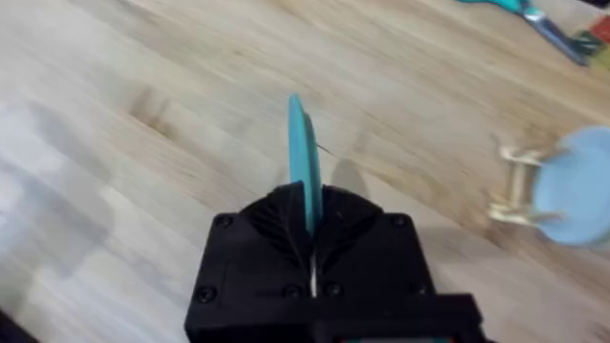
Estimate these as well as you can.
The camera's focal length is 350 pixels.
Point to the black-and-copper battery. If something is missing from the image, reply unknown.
unknown

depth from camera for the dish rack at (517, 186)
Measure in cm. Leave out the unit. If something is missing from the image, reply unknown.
38.8

